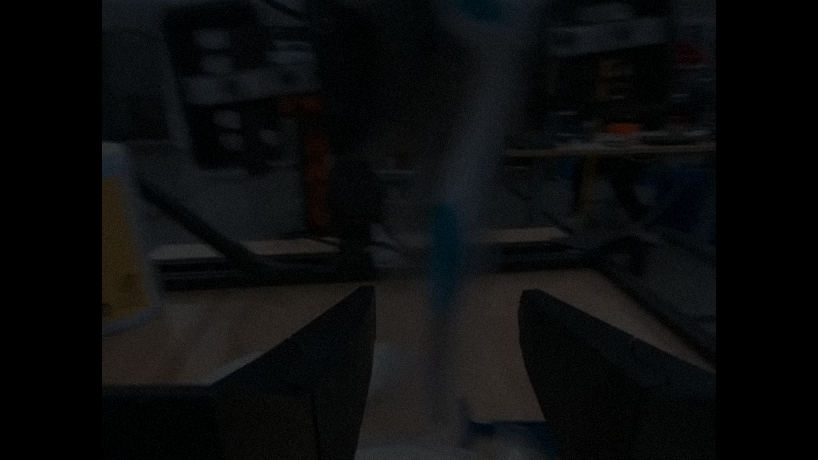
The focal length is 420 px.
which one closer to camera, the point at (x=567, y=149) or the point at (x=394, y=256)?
point at (x=394, y=256)

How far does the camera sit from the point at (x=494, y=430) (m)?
0.34

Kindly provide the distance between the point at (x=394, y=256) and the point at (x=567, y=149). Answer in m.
1.77

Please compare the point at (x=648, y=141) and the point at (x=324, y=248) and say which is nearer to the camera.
point at (x=324, y=248)

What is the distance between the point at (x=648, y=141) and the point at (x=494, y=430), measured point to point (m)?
2.46

